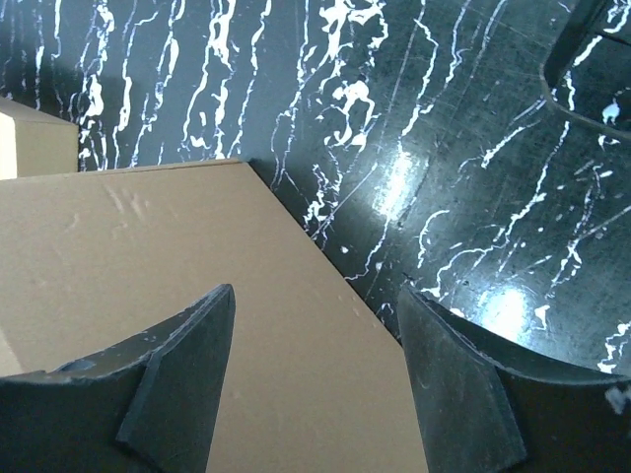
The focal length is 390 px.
For this image, determine the depth of the box panel located at <148, 256>. Give it in inches.
Roughly 7.8 inches.
Looking at this photo, what's the depth of point <47, 89>? Give it in inches.
Roughly 17.7 inches.
Estimate how far from the lens point <125, 232> is. Give it in inches.
Roughly 7.9 inches.
What is the Euclidean distance between point <162, 341> and the box panel located at <148, 256>? Give it in inches.
Roughly 4.8 inches.
What's the depth of point <20, 167> in this frame? Give it in inches.
Roughly 15.4 inches.
Tell me the distance from the viewpoint to point <220, 379>. Give it in inches.
Roughly 4.9 inches.
How distant is point <387, 300> from point <125, 232>? Give it in inches.
Roughly 6.4 inches.
Point <598, 112> farther than point <162, 341> by? Give it in inches.
Roughly 3.6 inches.
